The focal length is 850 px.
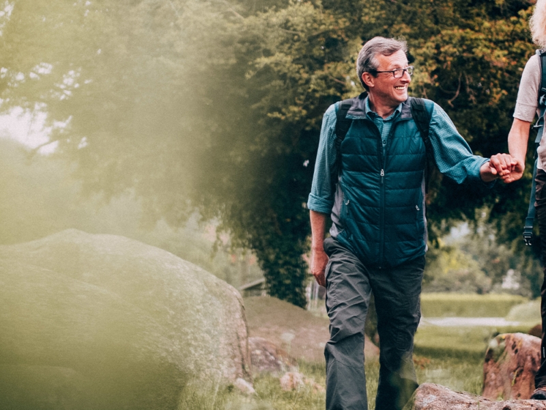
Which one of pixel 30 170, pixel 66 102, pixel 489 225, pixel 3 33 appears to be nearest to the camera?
pixel 30 170

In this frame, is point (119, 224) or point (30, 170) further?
point (119, 224)

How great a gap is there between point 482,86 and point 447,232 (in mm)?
6411

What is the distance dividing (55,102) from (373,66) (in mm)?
7565

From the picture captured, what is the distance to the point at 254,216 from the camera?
51.6ft

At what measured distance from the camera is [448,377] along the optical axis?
9.45 metres

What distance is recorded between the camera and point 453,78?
12.1 metres

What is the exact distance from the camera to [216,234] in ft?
54.4

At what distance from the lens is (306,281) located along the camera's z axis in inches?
703

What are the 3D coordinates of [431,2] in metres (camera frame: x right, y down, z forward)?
(2.29, -2.92, 12.05)

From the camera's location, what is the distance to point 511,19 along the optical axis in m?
11.4

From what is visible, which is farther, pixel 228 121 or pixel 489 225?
pixel 489 225

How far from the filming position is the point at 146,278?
20.8ft

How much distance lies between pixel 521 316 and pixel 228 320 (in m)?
34.4

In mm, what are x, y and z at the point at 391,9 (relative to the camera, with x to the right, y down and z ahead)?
(1746, -2868, 12342)

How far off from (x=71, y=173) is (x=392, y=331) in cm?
1046

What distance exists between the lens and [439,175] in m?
13.2

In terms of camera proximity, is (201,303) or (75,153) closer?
(201,303)

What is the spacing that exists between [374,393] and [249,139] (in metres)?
7.82

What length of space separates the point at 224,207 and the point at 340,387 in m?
12.1

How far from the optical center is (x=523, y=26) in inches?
448

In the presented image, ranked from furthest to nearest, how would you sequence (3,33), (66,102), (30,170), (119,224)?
(119,224), (66,102), (3,33), (30,170)

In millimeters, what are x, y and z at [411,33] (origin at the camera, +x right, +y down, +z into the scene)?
(1987, -2456, 12020)
